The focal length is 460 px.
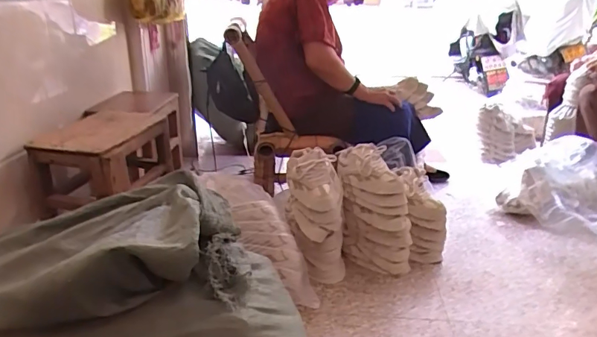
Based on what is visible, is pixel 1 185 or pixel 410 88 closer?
pixel 1 185

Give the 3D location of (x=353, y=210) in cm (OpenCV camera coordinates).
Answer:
(16.9, 13.0, 142.0)

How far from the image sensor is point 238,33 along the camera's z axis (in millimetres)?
1250

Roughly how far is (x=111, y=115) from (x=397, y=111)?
0.952 m

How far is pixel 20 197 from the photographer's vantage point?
44.61 inches

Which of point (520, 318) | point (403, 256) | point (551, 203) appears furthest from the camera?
point (551, 203)

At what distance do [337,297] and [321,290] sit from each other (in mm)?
61

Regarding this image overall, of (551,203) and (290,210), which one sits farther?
(551,203)

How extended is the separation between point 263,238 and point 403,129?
2.336 feet

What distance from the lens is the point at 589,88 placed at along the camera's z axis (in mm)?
2080

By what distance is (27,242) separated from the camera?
2.829 feet

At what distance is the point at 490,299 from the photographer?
4.417 ft

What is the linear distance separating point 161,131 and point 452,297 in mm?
985

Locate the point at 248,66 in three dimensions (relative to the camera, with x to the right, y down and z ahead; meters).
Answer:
(-0.141, -0.284, 1.283)

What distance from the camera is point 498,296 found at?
1.363 meters

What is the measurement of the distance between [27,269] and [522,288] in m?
1.328

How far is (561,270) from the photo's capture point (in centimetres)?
152.4

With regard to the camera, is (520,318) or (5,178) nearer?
(5,178)

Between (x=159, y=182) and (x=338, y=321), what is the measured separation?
0.617 metres

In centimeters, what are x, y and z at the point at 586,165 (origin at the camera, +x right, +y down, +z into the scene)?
(116.4, -1.4, 185.6)

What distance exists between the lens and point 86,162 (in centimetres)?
110.7

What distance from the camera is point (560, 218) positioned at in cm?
175.0

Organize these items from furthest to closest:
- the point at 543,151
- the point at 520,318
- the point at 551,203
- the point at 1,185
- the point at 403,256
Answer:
the point at 543,151
the point at 551,203
the point at 403,256
the point at 520,318
the point at 1,185
